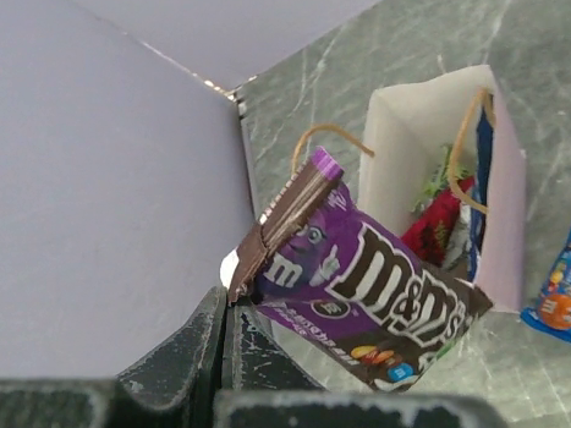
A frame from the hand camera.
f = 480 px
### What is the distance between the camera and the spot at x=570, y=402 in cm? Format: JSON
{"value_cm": 43.0}

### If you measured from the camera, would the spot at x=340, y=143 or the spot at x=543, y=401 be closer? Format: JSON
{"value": "spot at x=543, y=401"}

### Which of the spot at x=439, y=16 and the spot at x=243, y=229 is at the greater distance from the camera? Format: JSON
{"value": "spot at x=243, y=229"}

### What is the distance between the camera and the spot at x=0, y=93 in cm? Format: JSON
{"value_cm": 43.1}

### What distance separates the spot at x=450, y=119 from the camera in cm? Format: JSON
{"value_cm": 40.7}

